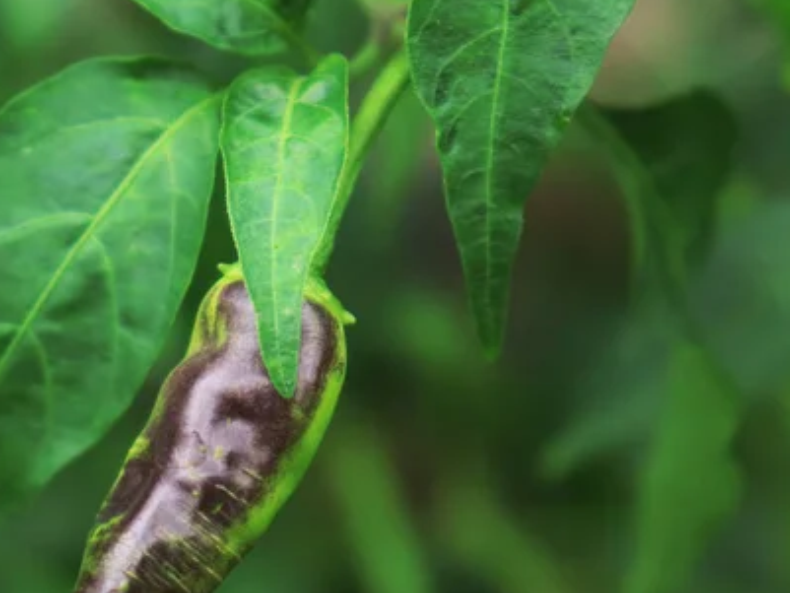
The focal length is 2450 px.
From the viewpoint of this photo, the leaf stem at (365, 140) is 26.9 centimetres away.
